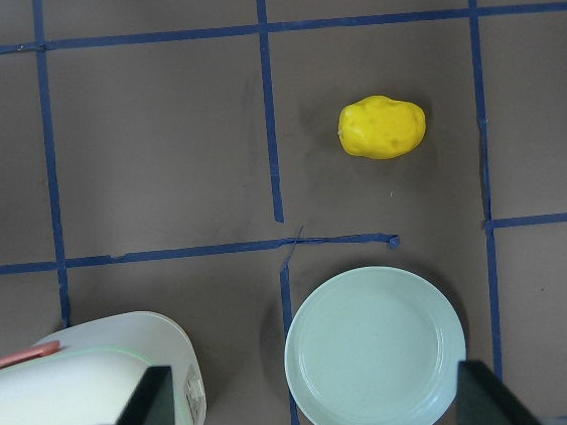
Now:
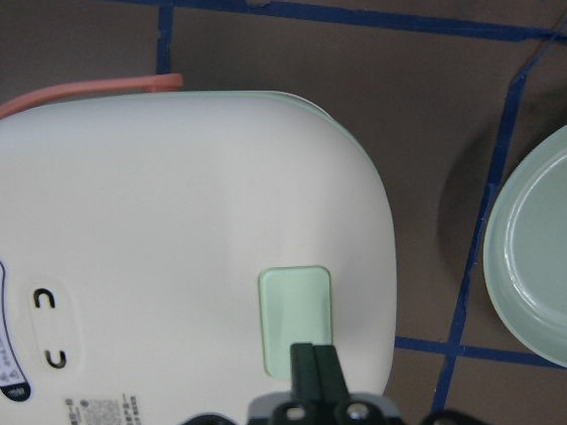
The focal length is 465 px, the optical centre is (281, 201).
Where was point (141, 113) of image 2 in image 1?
[33, 376]
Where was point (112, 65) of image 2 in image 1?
[32, 311]
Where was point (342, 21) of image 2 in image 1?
[171, 257]
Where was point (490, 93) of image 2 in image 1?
[270, 279]
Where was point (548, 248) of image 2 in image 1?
[332, 367]
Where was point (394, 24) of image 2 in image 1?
[202, 253]
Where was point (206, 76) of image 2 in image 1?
[94, 305]
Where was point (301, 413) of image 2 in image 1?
on the gripper
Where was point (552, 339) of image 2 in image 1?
out of view
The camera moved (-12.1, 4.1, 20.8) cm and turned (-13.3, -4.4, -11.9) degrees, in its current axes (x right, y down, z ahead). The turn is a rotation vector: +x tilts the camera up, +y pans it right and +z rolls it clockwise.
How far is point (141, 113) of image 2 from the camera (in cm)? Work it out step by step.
Same point in image 1: (33, 376)
Lens distortion: small
Without the rotation = (33, 376) rotated by (13.3, 4.4, 11.9) degrees = (69, 211)
Shift in y = 211 - 113 = 98 px
Pixels from centre = 211 - 201 = 10 px
Depth = (focal length * move down - pixels from centre * move ahead) / shift = (465 * 4.1 - 10 * 20.8) / 98 = (1906.5 - 208) / 98 = 1698.5 / 98 = 17.3 cm
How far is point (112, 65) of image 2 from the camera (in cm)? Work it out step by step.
Same point in image 1: (32, 311)
Lens distortion: small
Without the rotation = (32, 311) rotated by (13.3, 4.4, 11.9) degrees = (74, 153)
Shift in y = 153 - 65 = 88 px
Pixels from centre = 153 - 201 = -48 px
Depth = (focal length * move down - pixels from centre * move ahead) / shift = (465 * 4.1 - (-48) * 20.8) / 88 = (1906.5 - (-998.4)) / 88 = 2904.9 / 88 = 33.0 cm
